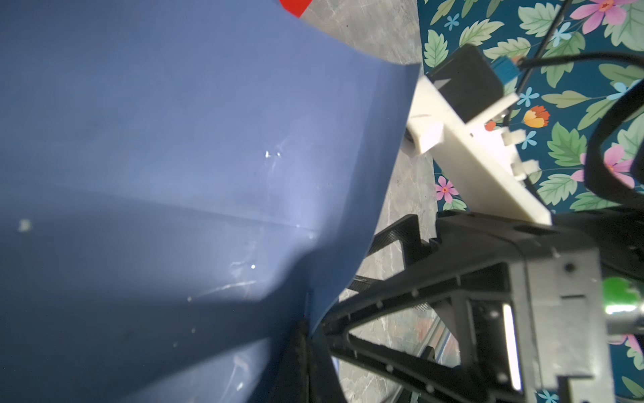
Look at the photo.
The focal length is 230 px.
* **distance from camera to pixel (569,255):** 7.2 centimetres.
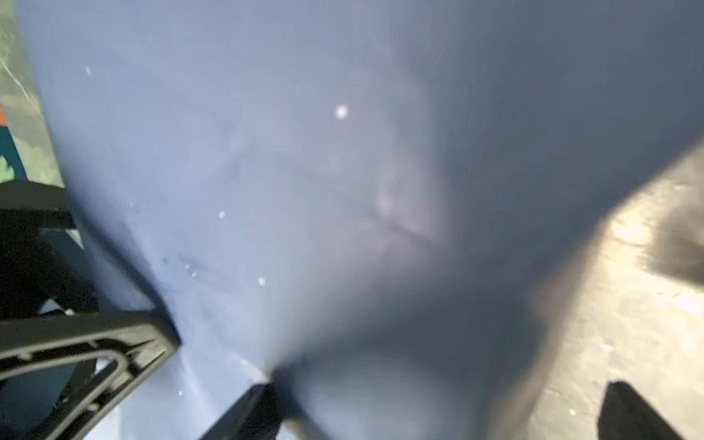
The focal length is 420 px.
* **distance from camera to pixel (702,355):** 10.3 centimetres.
